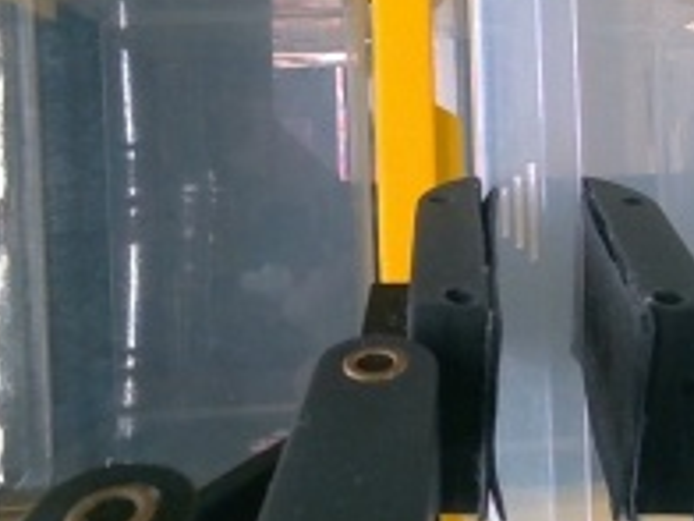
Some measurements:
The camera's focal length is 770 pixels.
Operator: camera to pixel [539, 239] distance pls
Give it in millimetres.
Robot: 89 millimetres
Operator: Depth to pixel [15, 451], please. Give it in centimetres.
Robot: 16.2 centimetres
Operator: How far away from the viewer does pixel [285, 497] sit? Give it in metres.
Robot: 0.059 metres
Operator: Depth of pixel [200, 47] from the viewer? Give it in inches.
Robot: 6.6 inches
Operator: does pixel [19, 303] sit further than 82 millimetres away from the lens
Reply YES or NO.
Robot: YES
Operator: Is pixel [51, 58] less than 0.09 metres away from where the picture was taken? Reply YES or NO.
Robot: NO
